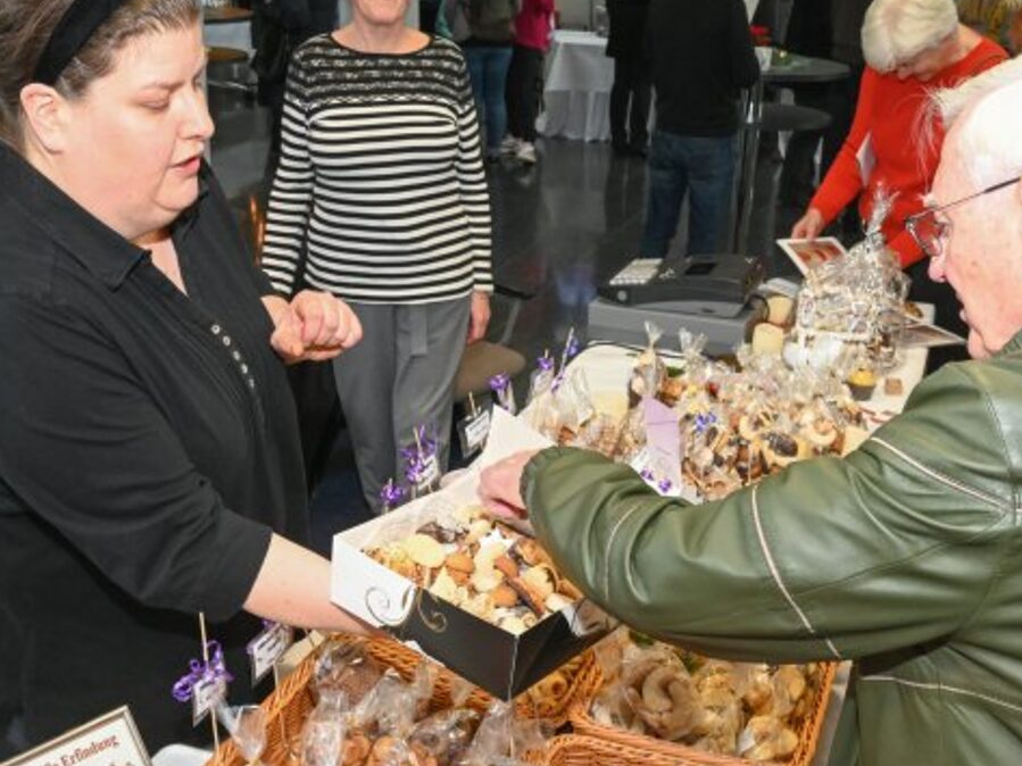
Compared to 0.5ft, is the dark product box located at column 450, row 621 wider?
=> Yes
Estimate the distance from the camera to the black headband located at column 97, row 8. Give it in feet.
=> About 5.7ft
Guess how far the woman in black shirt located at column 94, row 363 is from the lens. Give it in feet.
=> About 5.9ft
